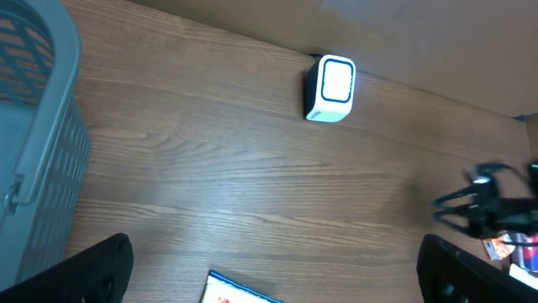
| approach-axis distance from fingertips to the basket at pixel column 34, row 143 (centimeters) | 10.9 |
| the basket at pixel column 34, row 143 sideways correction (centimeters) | left 17.3 |
